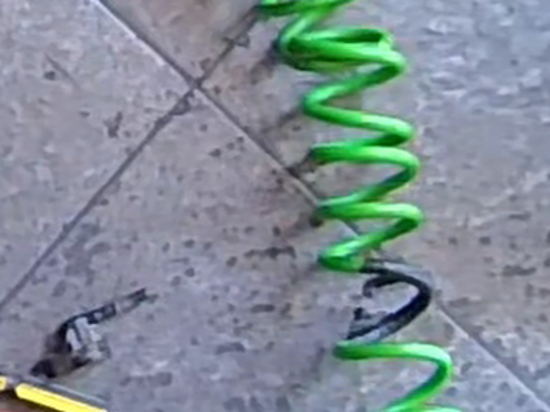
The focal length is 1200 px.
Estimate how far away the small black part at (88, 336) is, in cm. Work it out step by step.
Opposite edges: (31, 372), (153, 297)
True size ≈ 8.1 cm
Size in pixels = √((153 − 31)² + (372 − 297)²) = 143 px
Depth = focal length × true size ÷ size in pixels = 1200 × 8.1 ÷ 143 = 68.0 cm
